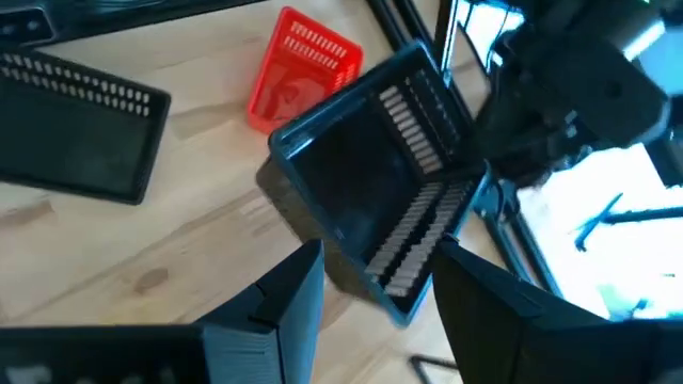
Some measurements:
Prompt: To hide the black basket at pixel (83, 117), which half of the photo should you cover, the left or right?
Response: left

Prompt: Taking min over x of the image's centre point and the black basket at pixel (83, 117), which would be picked, the object or the centre?
Response: the object

